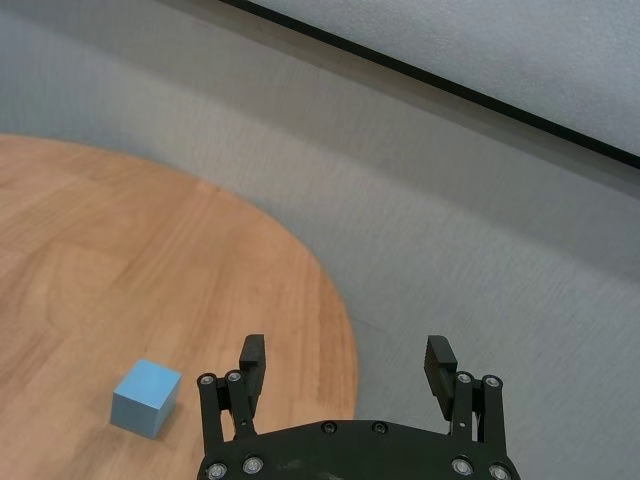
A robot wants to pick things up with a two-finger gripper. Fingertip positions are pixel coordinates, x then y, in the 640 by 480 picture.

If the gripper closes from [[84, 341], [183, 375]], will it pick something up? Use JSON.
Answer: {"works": false, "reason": "misses"}

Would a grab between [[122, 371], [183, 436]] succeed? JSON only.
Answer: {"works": true}

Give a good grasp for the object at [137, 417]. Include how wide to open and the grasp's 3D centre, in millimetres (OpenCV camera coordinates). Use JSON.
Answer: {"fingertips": [[107, 391], [183, 421]], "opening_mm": 53, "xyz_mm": [-114, 108, 257]}

